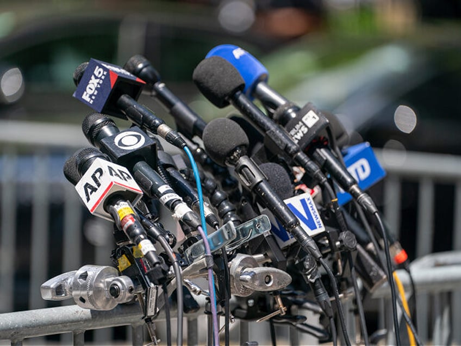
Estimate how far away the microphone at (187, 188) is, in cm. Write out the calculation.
Opposite edges: (157, 151), (215, 229)
Actual size parallel to the image plane ≈ 13.9 cm
Size in pixels = √((215 − 157)² + (229 − 151)²) = 97 px
Focal length ≈ 2880 px
Distance = focal length × actual size ÷ size in pixels = 2880 × 13.9 ÷ 97 = 412.7 cm
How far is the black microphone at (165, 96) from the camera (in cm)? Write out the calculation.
Opposite edges: (129, 58), (201, 137)
Actual size parallel to the image plane ≈ 15.9 cm
Size in pixels = √((201 − 129)² + (137 − 58)²) = 107 px
Distance = focal length × actual size ÷ size in pixels = 2880 × 15.9 ÷ 107 = 428.0 cm
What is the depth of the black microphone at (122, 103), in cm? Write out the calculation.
Opposite edges: (73, 93), (186, 143)
Actual size parallel to the image plane ≈ 17.9 cm
Size in pixels = √((186 − 73)² + (143 − 93)²) = 124 px
Distance = focal length × actual size ÷ size in pixels = 2880 × 17.9 ÷ 124 = 415.7 cm
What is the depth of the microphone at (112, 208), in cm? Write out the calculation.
Opposite edges: (78, 151), (166, 278)
Actual size parallel to the image plane ≈ 21.5 cm
Size in pixels = √((166 − 78)² + (278 − 151)²) = 155 px
Distance = focal length × actual size ÷ size in pixels = 2880 × 21.5 ÷ 155 = 399.5 cm
